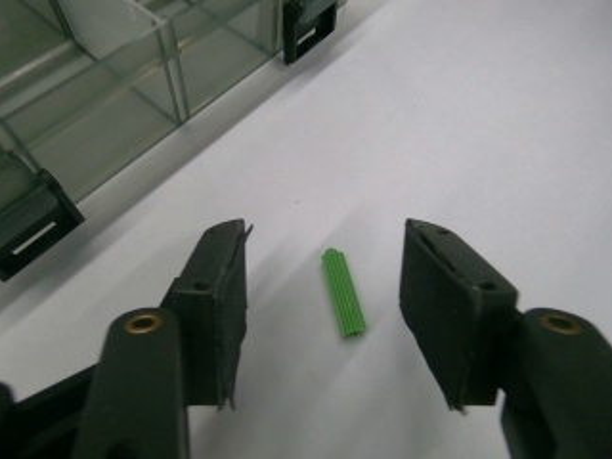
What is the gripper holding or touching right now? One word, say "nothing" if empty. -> Nothing
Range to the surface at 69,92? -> 0.094 meters
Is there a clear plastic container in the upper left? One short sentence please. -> Yes, there's a clear plastic container with black latches at the upper left.
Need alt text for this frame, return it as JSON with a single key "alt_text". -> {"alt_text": "Open black gripper jaws on either side of a small ribbed green piece on a white surface, with a clear plastic case behind."}
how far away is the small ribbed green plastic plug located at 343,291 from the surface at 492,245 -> 0.052 meters
